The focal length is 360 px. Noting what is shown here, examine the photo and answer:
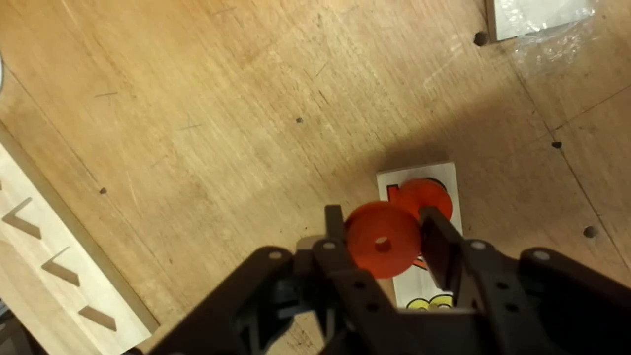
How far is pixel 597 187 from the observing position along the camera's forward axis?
0.828 ft

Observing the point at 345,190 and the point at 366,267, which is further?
the point at 345,190

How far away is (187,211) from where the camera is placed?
0.944 feet

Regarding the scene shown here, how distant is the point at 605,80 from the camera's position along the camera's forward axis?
0.778 feet

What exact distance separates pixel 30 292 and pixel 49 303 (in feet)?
0.063

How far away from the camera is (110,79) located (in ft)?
0.890

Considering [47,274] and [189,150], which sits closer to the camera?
[189,150]

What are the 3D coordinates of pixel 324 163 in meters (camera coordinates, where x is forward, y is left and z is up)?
(0.268, -0.005, 0.012)

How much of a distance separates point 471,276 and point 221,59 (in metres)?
0.224

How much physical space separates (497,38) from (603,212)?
0.146m

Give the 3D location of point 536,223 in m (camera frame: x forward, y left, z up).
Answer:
(0.262, -0.158, -0.032)

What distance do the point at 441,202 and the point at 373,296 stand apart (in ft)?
0.511

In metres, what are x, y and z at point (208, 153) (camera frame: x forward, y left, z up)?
(0.276, 0.083, 0.020)

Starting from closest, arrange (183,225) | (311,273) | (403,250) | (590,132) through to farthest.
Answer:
1. (311,273)
2. (403,250)
3. (590,132)
4. (183,225)

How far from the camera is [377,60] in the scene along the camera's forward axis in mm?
249

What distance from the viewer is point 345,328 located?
8.7cm

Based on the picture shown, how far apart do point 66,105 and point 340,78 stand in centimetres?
21.1

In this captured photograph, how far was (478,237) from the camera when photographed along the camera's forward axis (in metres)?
0.269

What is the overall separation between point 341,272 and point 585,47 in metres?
0.240

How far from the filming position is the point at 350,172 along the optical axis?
0.268m

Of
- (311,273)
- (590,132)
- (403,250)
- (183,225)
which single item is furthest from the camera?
(183,225)

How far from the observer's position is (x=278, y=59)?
256 millimetres

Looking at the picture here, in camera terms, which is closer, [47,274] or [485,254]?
[485,254]
